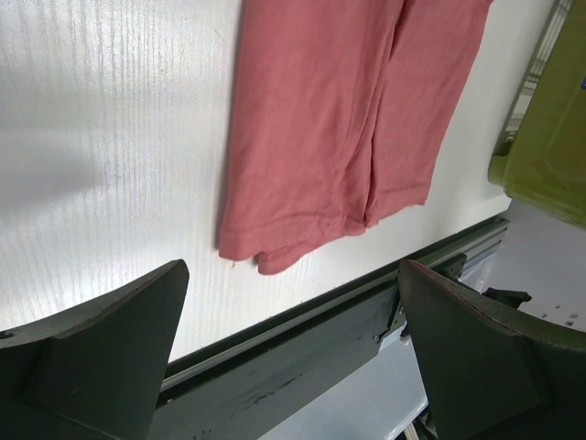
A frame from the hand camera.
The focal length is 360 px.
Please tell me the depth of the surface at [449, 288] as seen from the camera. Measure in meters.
0.105 m
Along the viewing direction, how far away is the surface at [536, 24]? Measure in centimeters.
40.6 cm
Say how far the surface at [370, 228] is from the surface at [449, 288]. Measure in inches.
9.7 in
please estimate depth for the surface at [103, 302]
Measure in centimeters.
9.7 cm
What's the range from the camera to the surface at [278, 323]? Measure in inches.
12.8 in
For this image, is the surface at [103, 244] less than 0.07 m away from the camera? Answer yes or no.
no
